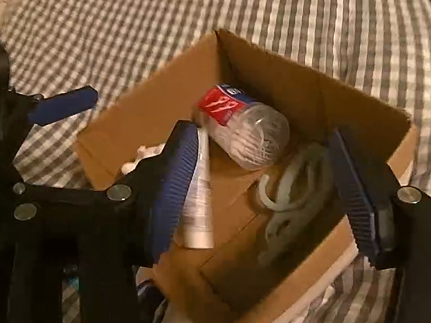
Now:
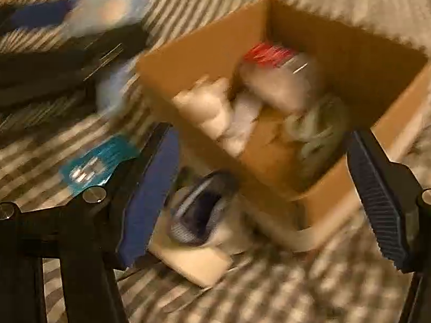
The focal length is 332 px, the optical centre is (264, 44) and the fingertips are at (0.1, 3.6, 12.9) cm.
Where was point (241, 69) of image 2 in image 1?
[198, 118]
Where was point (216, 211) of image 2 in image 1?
[155, 313]
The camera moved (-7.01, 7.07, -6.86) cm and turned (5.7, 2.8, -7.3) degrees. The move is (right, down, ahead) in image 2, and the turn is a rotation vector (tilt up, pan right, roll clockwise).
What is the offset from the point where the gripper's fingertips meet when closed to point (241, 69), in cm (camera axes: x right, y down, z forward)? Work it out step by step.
Same point in image 1: (198, 118)
Lens distortion: small
With the camera's turn undone = (198, 118) rotated by (-5.7, -2.8, 7.3) degrees = (168, 144)
Shift in y = 144 - 69 = 75 px
Pixels from centre = 144 - 44 = 100 px
Depth = (focal length * move down - pixels from centre * move ahead) / shift = (332 * 7.07 - 100 * (-6.86)) / 75 = (2347.24 - (-686)) / 75 = 3033.24 / 75 = 40.4 cm
Right of the camera = (x - centre x) * depth / focal length = (241 - 264) * 40.4 / 332 = -2.8 cm
Down from the camera = (y - centre y) * depth / focal length = (69 - 44) * 40.4 / 332 = 3.0 cm
From the fingertips = (right, down, depth) - fingertips = (-2.8, 3.0, 40.4) - (0.1, 3.6, 12.9) = (-2.9, -0.6, 27.5) cm
Between the fingers? no
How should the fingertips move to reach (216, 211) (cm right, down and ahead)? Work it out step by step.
Same point in image 1: (155, 313)
Lens distortion: too large to triangulate
Estimated depth ~ 20.3 cm
Right of the camera ~ -3.3 cm
Down from the camera ~ 11.4 cm
From the fingertips = (right, down, depth) - fingertips = (-3.3, 11.4, 20.3) - (0.1, 3.6, 12.9) = (-3.4, 7.8, 7.4) cm
Between the fingers? no
